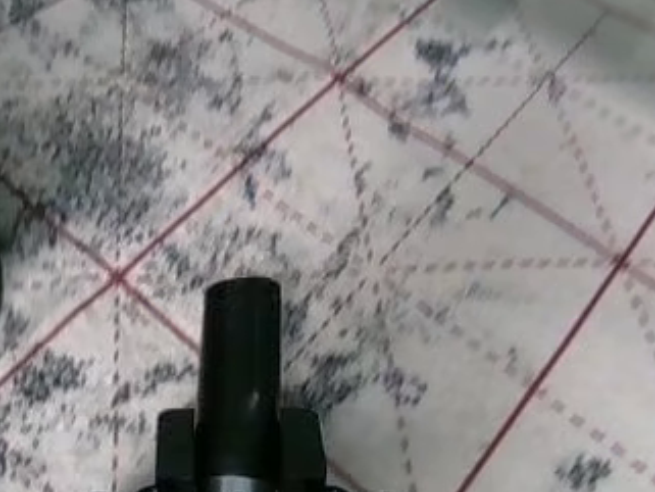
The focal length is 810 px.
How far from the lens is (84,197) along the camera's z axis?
22.4cm

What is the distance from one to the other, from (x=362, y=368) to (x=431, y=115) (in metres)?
0.091

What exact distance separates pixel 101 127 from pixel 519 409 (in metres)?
0.141

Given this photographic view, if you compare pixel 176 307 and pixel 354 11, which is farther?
pixel 354 11

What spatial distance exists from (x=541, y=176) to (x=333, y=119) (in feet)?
0.211

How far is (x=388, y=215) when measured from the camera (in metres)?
0.237

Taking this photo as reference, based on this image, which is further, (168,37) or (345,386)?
(168,37)

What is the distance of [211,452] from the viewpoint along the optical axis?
6.42 inches

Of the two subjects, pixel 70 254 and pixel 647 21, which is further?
pixel 647 21

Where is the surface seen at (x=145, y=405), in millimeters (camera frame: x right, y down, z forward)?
(-45, 39, 196)

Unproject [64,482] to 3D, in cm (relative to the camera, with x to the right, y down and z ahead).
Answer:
(-6.1, 5.5, 18.4)

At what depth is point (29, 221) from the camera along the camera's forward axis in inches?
8.57

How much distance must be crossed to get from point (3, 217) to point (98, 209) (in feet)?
0.090

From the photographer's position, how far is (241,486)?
16.1 centimetres

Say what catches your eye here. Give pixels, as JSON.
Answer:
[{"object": "water-based marker", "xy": [243, 354]}]

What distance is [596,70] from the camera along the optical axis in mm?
281

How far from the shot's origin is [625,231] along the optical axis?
0.246m

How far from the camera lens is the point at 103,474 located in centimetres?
18.6
